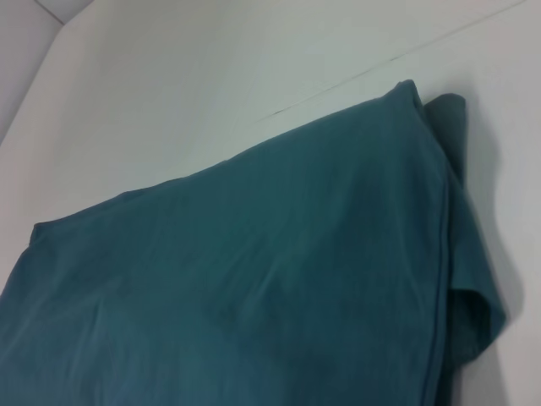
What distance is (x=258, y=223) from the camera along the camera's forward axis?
374mm

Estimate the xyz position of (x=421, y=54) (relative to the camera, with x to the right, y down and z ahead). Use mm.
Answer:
(103, -106, 363)

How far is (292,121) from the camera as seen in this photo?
420mm

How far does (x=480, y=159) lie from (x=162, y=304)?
0.247m

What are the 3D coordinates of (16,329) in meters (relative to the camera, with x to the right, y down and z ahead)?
(-0.256, 0.123, 0.512)

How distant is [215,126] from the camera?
497mm

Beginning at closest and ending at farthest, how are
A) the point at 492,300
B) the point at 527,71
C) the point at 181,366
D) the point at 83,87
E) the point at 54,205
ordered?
the point at 492,300 → the point at 527,71 → the point at 181,366 → the point at 54,205 → the point at 83,87

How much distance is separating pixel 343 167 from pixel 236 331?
0.422ft

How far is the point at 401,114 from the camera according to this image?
33.7 centimetres

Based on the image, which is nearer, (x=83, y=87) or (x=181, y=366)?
(x=181, y=366)

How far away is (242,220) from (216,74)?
0.229 metres

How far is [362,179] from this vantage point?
328mm

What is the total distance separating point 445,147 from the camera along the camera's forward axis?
0.308m

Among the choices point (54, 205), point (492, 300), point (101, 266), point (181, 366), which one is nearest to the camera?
point (492, 300)

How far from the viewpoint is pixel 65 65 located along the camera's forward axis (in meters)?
0.974

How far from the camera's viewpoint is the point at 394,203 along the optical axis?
0.305 m

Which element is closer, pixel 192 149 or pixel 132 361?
pixel 132 361

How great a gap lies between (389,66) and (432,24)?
0.135 feet

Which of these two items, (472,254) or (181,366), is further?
(181,366)

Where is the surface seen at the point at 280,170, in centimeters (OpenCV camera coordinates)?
(0.4, -2.7, 38.8)

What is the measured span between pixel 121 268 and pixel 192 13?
1.280ft

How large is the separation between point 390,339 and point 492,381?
0.052 metres

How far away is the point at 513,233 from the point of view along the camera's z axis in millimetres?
255
